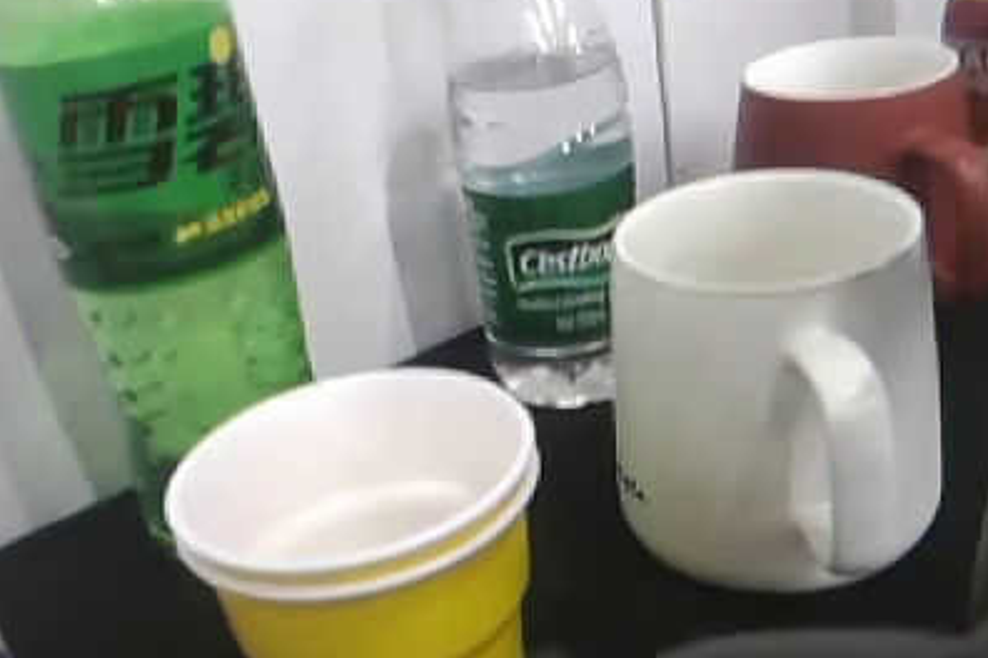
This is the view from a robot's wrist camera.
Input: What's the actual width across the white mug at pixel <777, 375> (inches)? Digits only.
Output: 3
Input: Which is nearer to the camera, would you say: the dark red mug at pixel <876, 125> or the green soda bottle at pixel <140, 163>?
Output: green soda bottle
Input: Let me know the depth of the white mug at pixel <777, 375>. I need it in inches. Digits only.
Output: 11
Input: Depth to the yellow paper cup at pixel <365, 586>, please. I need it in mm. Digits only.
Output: 201
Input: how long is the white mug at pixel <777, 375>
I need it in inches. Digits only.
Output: 4
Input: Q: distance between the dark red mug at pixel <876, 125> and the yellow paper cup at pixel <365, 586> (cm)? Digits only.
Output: 26
